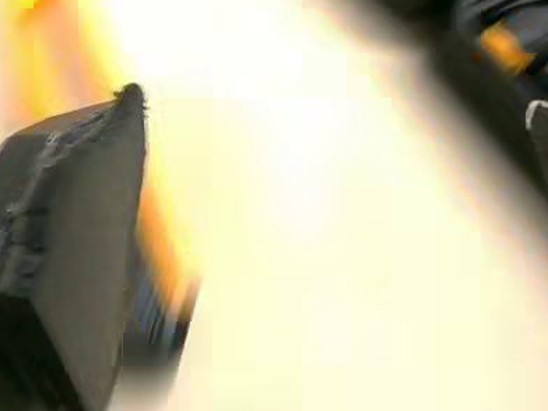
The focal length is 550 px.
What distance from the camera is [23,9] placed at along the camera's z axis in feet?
0.602

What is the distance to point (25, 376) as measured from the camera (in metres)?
0.064

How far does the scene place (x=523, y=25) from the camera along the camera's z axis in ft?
0.756

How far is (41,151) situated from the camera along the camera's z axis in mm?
69

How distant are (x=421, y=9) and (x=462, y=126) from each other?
0.059 metres

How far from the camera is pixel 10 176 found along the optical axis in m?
0.066

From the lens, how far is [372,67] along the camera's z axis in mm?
219

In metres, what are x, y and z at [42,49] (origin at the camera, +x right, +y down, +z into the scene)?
(-0.075, -0.051, 0.179)

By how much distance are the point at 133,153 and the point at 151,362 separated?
6.7 centimetres

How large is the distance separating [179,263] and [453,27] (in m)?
0.152

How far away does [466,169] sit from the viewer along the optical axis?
20.4 cm

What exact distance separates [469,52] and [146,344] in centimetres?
16.9

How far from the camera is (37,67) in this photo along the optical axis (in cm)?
17.4

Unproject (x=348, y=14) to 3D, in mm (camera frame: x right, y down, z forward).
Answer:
(32, -83, 232)

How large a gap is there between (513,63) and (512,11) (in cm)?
3.9

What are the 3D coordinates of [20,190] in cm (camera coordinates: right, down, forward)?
(-2.9, -0.2, 6.4)

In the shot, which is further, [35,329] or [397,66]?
[397,66]

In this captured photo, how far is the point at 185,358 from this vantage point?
14.1 cm
